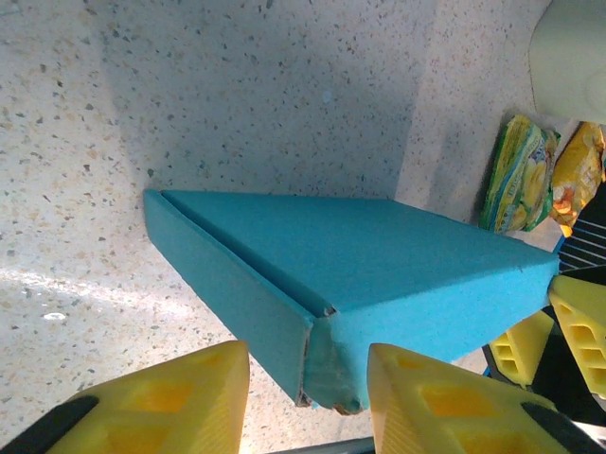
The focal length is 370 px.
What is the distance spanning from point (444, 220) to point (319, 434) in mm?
274

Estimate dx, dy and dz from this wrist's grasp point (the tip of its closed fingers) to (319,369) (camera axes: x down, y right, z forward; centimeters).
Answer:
(0.2, 0.3, 0.1)

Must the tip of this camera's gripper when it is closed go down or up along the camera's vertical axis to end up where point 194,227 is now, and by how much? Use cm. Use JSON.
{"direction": "up", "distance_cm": 3.4}

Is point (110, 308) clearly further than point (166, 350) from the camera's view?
No

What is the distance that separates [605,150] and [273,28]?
0.573 metres

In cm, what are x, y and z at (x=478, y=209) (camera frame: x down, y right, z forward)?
(-2.0, 20.3, 42.3)

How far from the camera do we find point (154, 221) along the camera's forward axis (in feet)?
0.577

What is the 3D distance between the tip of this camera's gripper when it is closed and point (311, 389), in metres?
0.009

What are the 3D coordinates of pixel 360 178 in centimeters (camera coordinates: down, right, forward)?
(-3.6, 4.3, 27.8)

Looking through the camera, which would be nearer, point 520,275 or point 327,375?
point 327,375

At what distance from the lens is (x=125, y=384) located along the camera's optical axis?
0.222ft

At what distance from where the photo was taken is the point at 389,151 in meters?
0.288

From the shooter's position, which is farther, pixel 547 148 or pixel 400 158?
pixel 547 148

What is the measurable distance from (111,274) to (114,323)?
30 mm

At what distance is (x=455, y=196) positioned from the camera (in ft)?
1.243

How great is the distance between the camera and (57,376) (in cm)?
18.9

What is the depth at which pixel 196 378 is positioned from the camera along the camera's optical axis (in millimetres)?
71

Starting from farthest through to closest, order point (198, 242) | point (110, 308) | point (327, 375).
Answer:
1. point (110, 308)
2. point (198, 242)
3. point (327, 375)

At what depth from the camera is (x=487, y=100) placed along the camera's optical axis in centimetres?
34.8

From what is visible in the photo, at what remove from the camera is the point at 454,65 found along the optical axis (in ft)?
0.983

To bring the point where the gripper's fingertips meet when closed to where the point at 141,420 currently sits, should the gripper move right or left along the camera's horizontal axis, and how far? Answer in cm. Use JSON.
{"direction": "left", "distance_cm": 2.7}

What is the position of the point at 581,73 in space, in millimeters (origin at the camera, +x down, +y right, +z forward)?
(-145, 265, 346)

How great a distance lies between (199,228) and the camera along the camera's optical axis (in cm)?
14.4

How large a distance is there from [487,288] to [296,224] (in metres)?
0.083

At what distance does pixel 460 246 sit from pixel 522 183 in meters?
0.278

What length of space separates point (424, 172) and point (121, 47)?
255mm

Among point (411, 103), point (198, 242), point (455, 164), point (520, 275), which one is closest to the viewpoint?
point (198, 242)
